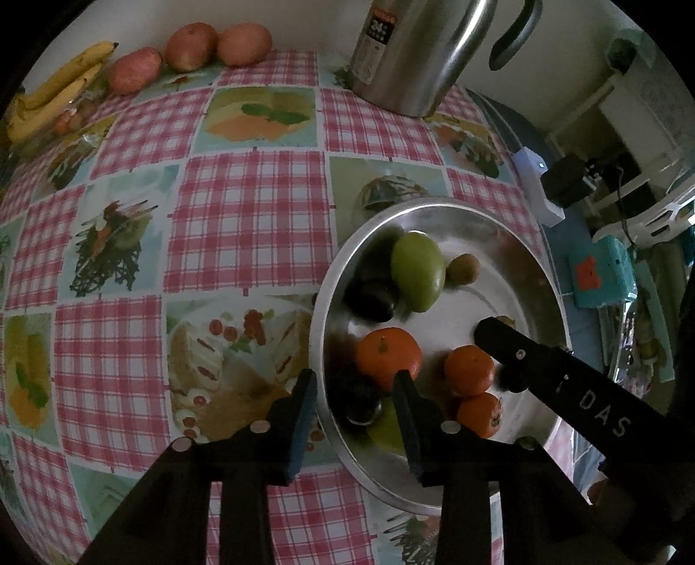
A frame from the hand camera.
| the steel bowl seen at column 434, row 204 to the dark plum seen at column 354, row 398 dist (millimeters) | 143 |
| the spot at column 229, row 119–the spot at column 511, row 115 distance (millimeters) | 491 |
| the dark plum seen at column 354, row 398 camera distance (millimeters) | 132 |
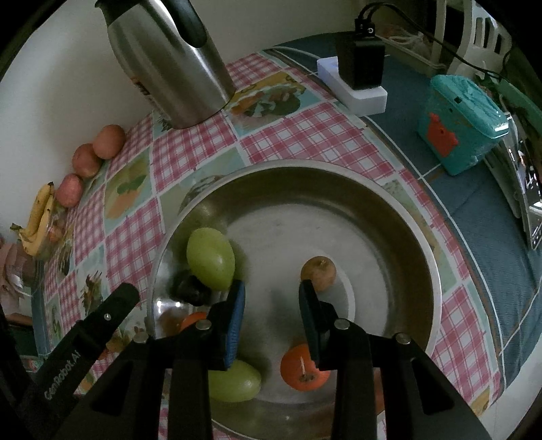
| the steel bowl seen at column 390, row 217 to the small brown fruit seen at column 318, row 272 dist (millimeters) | 67 |
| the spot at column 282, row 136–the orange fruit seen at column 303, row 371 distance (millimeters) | 220 |
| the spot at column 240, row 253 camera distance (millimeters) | 182 |
